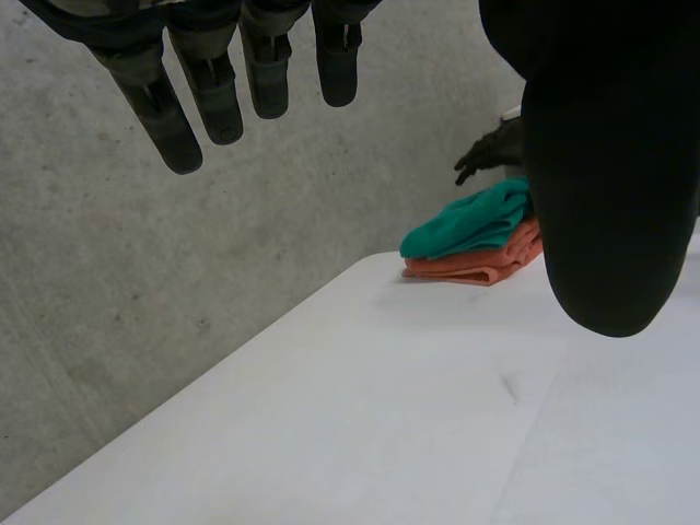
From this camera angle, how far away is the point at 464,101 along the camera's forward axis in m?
1.46

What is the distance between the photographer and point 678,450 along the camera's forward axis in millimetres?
296

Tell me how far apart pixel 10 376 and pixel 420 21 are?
132.1 centimetres

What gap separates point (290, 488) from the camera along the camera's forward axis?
0.39 m

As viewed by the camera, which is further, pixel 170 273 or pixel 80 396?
pixel 170 273

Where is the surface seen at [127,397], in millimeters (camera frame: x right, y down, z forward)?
(-333, 196, 636)

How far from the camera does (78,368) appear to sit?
0.59 m

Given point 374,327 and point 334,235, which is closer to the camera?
point 374,327

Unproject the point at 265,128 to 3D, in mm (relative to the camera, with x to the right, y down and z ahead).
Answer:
(-169, -272, 847)

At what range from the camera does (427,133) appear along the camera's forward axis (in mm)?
1278

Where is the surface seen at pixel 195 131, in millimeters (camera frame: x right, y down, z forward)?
(-269, -232, 738)

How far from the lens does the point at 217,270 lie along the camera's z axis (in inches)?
29.71

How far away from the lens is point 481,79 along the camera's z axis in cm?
156.4

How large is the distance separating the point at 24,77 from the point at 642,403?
2.602 ft

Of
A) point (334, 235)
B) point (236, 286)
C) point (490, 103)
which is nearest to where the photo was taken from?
point (236, 286)

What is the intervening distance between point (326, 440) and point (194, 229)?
1.473 feet

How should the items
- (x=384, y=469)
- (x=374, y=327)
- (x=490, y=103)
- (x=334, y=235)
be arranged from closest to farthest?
1. (x=384, y=469)
2. (x=374, y=327)
3. (x=334, y=235)
4. (x=490, y=103)

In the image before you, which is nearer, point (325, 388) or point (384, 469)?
point (384, 469)

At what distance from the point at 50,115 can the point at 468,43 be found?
1368mm

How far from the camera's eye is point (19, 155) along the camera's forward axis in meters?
0.56

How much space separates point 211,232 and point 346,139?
429 millimetres

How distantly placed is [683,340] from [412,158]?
35.93 inches

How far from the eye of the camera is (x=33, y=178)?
567 millimetres
